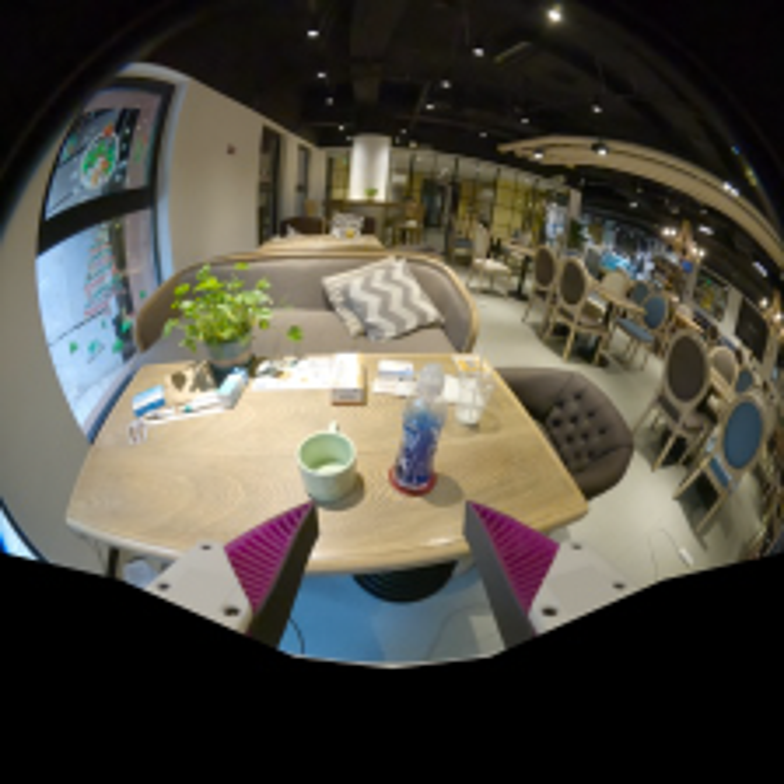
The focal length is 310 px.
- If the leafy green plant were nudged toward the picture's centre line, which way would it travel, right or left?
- right
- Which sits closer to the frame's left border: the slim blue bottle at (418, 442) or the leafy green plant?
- the leafy green plant
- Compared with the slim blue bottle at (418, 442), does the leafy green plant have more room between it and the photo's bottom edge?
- yes
